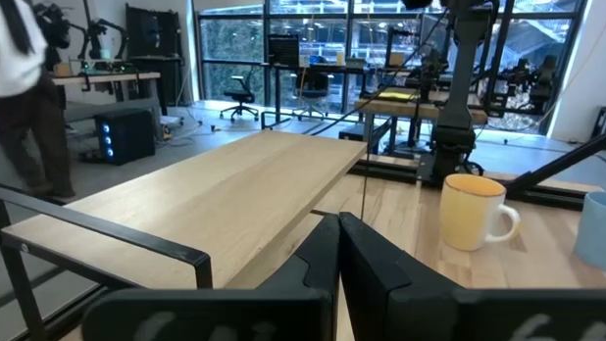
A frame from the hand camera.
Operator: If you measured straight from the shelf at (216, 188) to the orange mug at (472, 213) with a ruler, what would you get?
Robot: 14.4 inches
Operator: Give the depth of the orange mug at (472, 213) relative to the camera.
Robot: 18.1 inches
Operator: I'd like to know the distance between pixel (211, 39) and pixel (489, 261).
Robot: 231.3 inches
